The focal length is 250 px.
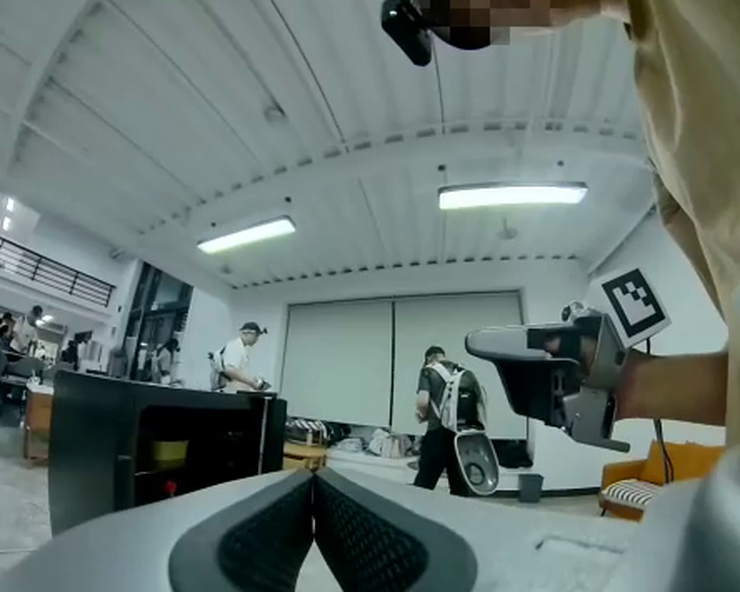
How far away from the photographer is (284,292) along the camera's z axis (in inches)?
162.94

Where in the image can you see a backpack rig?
[454,412]

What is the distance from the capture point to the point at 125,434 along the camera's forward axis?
217 millimetres

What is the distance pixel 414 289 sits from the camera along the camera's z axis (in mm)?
3824

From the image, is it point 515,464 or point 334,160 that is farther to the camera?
point 515,464

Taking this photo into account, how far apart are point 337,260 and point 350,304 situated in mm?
799

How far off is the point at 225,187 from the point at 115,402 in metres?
2.590

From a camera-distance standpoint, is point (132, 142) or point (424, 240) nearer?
point (132, 142)

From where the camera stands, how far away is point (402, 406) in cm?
350.7

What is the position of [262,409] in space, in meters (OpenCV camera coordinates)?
(-0.265, 0.283, 0.548)

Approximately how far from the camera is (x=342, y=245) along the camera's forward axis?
3304 mm

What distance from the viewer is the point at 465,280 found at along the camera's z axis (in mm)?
3768

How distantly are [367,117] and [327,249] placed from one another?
1.863 m

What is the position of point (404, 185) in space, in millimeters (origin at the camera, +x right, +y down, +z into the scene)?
(336, -1030, 2362)

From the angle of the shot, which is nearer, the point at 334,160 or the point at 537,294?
the point at 334,160

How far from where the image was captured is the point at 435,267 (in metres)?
3.859

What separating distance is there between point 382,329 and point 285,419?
3356mm

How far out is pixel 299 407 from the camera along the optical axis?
142.13 inches
